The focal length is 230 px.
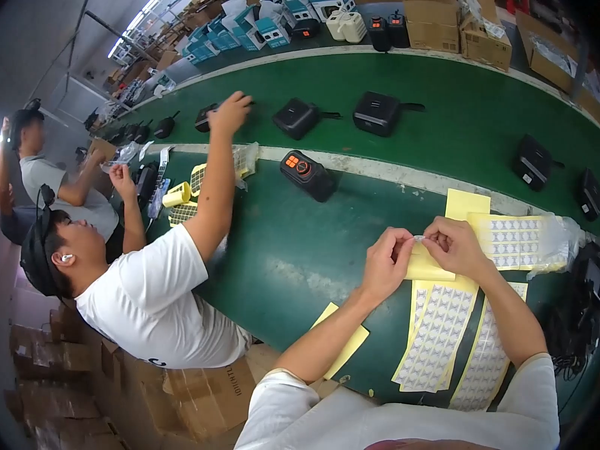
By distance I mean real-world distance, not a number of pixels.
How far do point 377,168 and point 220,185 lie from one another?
1.096 feet

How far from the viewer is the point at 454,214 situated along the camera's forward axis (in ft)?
1.145

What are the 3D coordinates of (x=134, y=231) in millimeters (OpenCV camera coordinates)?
(-556, 23, 632)

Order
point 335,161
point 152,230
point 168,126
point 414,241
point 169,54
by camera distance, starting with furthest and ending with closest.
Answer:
point 169,54 → point 168,126 → point 152,230 → point 335,161 → point 414,241

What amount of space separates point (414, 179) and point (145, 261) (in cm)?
54.8

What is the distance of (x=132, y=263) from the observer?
14.47 inches

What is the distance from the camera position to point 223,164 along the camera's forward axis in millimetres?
497

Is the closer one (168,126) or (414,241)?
(414,241)

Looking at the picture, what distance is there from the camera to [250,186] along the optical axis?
0.564 m

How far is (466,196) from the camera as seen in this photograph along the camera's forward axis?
345 millimetres

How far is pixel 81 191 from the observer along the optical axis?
66.2 cm

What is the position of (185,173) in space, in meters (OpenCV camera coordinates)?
(-0.393, -0.179, 0.711)

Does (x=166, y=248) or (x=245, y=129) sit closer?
(x=166, y=248)

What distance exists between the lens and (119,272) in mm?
351

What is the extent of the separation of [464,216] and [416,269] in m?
0.145

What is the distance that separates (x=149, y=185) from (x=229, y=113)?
1.701ft

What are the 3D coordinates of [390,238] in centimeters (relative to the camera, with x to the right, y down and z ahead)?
(13.2, 1.9, 31.8)

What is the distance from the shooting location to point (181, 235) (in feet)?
1.434

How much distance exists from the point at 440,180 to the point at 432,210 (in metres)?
0.065

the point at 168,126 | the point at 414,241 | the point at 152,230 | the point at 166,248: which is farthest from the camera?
the point at 168,126

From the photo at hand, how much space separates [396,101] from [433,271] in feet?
1.134

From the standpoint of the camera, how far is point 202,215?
1.508 feet

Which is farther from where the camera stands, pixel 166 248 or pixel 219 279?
pixel 219 279
